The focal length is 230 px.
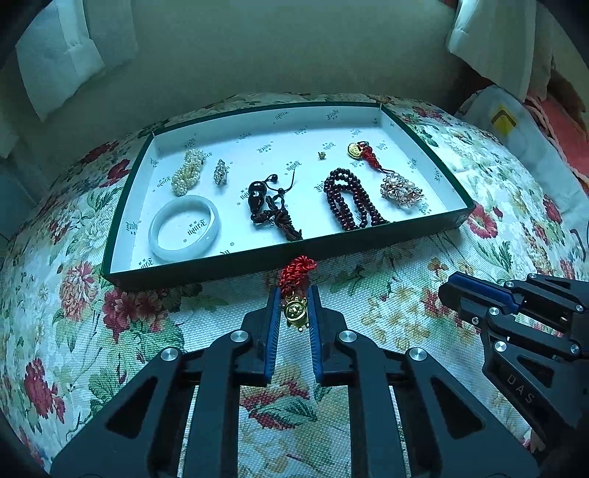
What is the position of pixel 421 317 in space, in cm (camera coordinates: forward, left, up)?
(14.5, -9.7, -6.1)

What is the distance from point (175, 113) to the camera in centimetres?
39.0

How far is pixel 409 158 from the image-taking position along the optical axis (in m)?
0.251

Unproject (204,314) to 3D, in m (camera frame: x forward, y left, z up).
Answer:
(0.147, 0.064, -0.055)

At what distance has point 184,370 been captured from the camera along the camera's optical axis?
0.207 feet

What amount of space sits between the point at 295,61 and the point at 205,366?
54.6 centimetres

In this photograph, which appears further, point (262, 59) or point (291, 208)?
point (262, 59)

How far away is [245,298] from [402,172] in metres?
0.214

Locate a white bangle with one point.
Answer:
(184, 228)

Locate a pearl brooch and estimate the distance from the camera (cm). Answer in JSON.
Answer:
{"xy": [401, 191], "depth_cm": 20.4}

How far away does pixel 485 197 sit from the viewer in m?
0.225

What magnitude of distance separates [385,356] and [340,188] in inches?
6.64

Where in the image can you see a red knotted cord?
(296, 283)

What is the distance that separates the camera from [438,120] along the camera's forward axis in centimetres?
38.1

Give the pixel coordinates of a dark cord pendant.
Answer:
(271, 206)

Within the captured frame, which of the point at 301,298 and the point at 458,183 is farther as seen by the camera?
the point at 458,183

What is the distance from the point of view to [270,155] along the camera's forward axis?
0.245 m

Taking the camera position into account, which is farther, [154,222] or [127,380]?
[154,222]

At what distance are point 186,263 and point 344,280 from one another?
0.111 metres

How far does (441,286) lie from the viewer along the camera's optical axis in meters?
0.129

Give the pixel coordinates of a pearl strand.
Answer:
[189,171]

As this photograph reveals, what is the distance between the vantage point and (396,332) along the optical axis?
0.140m

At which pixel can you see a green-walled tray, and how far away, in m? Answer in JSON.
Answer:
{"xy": [206, 263], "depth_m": 0.136}
